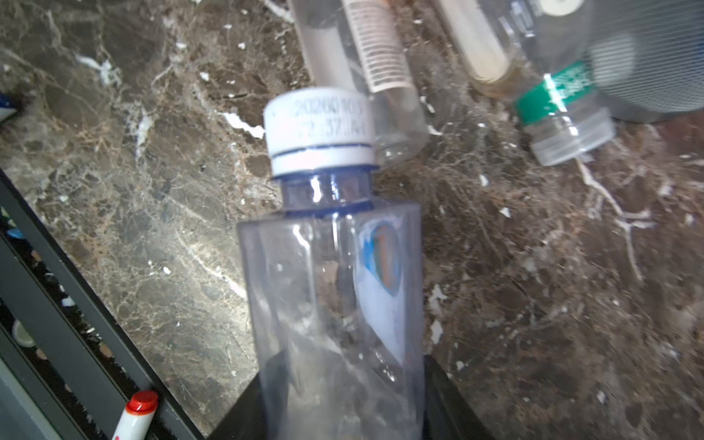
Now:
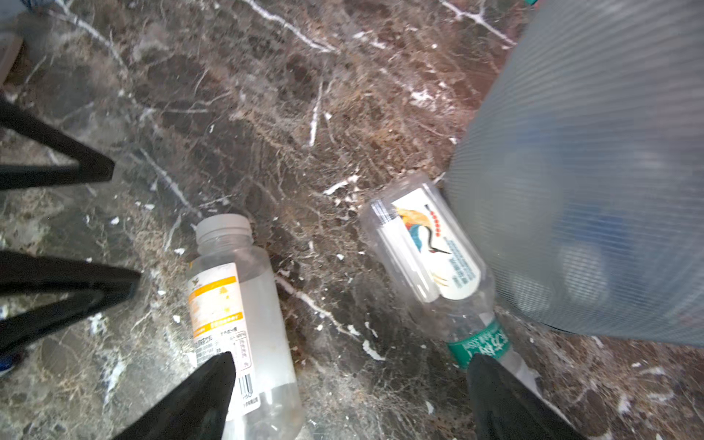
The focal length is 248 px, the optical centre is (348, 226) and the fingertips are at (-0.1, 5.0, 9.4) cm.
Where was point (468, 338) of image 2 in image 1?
[554, 75]
